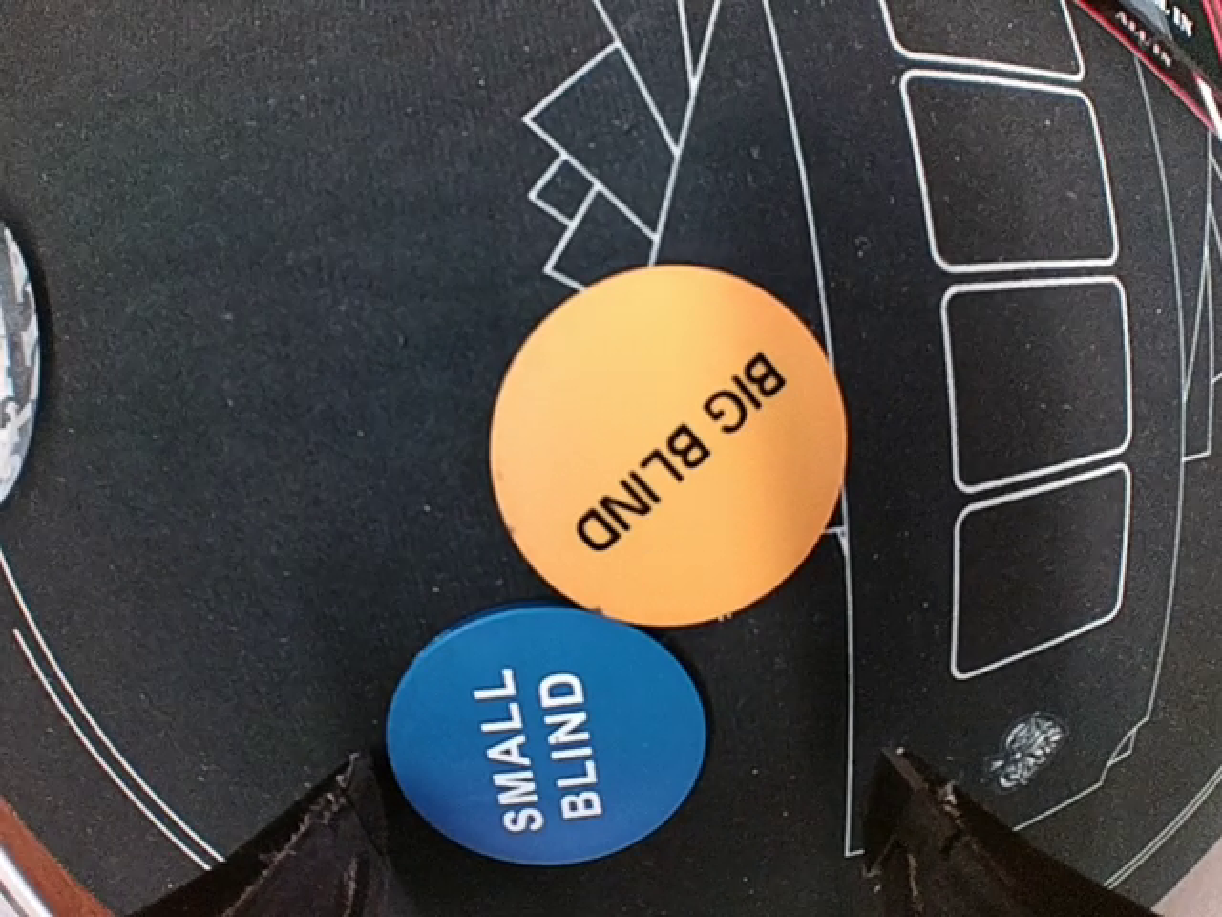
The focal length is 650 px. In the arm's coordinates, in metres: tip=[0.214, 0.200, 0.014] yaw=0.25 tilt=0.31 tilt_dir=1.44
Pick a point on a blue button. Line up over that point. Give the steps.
Blue button: at (545, 725)
Where the gripper would land: (629, 793)
Gap right in the image ≈ -0.013 m
Gap up in the image ≈ 0.016 m
Image right, in the arm's axes = (cos(yaw), sin(yaw)) = (cos(0.25), sin(0.25)) = (0.969, 0.247)
Image up, in the arm's axes = (-sin(yaw), cos(yaw)) = (-0.247, 0.969)
Move = gap right * image right + gap up * image up = -0.013 * (0.969, 0.247) + 0.016 * (-0.247, 0.969) = (-0.017, 0.012) m
New position = tip + move = (0.214, 0.200) + (-0.017, 0.012) = (0.197, 0.212) m
Length of the move = sqrt((-0.017)^2 + 0.012^2) = 0.021 m
Lined up already (within 0.02 m)? 0.021 >= 0.02, so no
